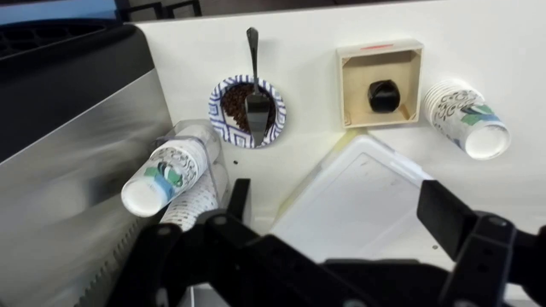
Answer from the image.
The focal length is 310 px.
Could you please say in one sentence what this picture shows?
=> It shows a white surface seen from above, with a patterned bowl holding dark brown bits and a spoon-like utensil, stacks of paper cups, a small wooden box with a dark object inside, and black gripper parts along the bottom edge.
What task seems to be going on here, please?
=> It looks like a robot or hand-held gripper is working at a drinks station, perhaps preparing coffee.
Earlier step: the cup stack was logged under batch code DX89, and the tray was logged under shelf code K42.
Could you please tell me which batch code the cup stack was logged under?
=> The cup stack was logged under batch code DX89.
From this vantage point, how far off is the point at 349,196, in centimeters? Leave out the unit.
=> 60.2
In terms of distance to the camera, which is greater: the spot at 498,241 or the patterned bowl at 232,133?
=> patterned bowl at 232,133
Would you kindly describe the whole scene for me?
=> A white surface holds a blue and white patterned bowl of dark brown bits with a utensil resting in it, a small wooden box with a shiny dark object inside, and a whitish flat-topped container. Stacks of printed paper cups lie on both sides, and a black and silver appliance stands on the left. Black gripper parts reach in from the bottom of the view.
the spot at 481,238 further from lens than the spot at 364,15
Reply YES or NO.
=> NO
